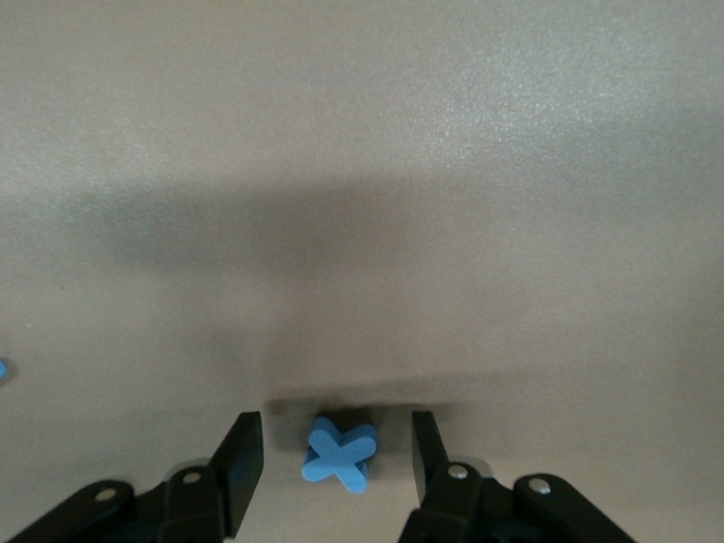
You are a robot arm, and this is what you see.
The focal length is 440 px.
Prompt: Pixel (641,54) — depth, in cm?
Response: 12.9 centimeters

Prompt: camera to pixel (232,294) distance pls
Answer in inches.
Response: 5.9 inches

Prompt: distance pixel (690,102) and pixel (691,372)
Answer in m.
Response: 0.090 meters

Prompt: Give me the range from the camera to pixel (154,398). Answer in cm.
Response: 16.1 centimeters

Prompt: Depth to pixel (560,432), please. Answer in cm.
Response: 15.7 centimeters

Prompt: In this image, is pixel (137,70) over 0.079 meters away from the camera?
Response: yes

